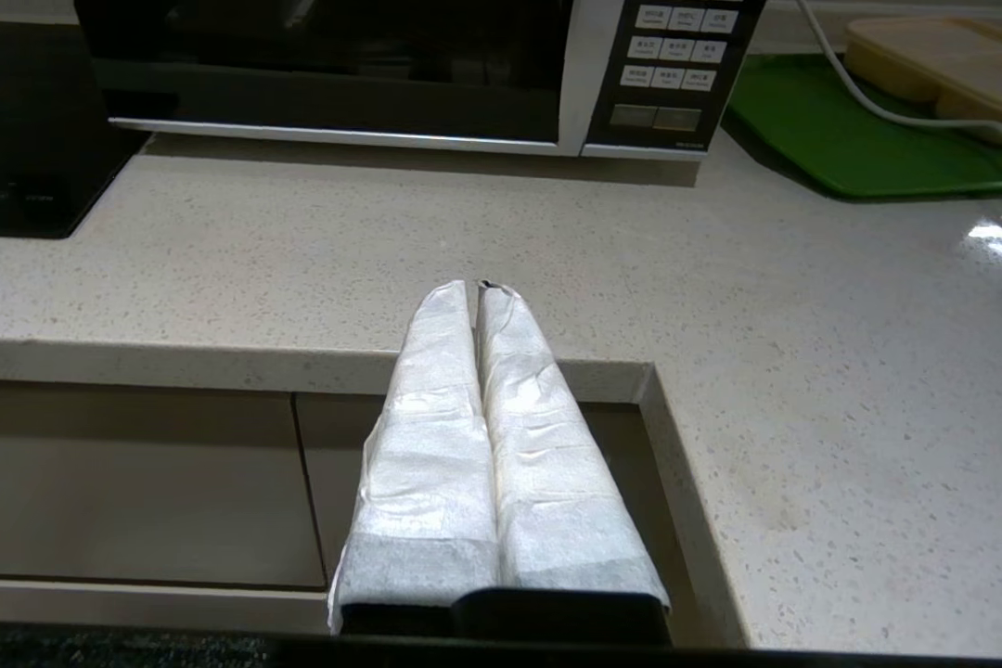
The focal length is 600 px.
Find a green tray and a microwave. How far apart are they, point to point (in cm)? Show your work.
Green tray: at (870, 159), depth ≈ 52.7 cm
Microwave: at (541, 77), depth ≈ 43.6 cm
Gap across the image ≈ 31.7 cm
Depth gap = 52.7 - 43.6 = 9.1 cm
Total distance = √(gap across the image² + depth gap²) = √(31.7² + 9.1²) = 33.0 cm
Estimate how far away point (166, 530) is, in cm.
53.0
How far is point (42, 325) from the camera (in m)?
0.359
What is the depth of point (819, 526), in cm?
27.7
